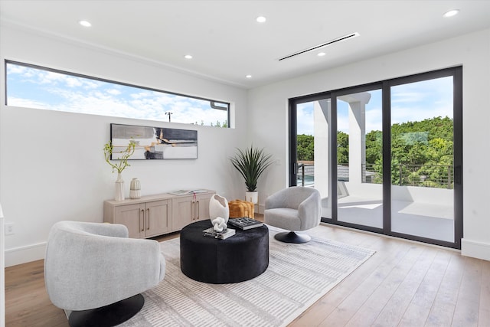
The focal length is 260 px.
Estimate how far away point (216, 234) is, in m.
2.632
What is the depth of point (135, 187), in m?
3.797
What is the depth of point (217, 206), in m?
2.951
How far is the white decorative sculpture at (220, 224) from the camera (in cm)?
267.4
